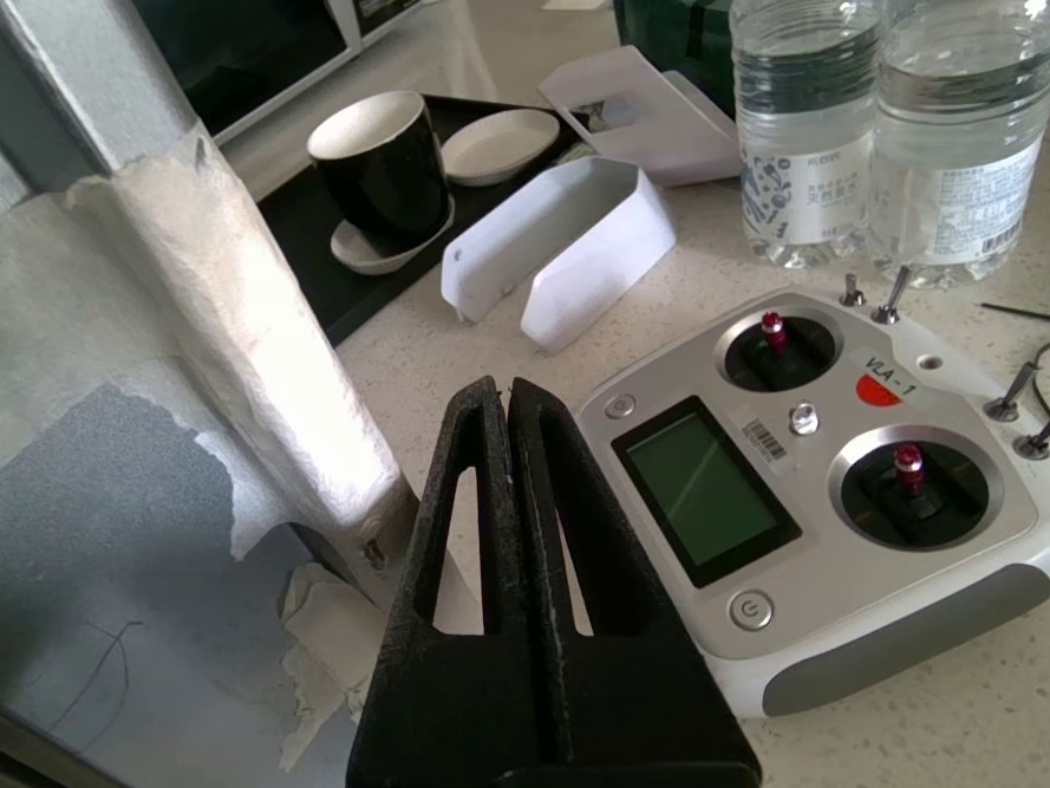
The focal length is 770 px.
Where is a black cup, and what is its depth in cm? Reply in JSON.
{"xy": [376, 151], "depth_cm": 53.2}
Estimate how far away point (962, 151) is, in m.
0.34
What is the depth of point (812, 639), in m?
0.26
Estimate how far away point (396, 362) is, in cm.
52.4
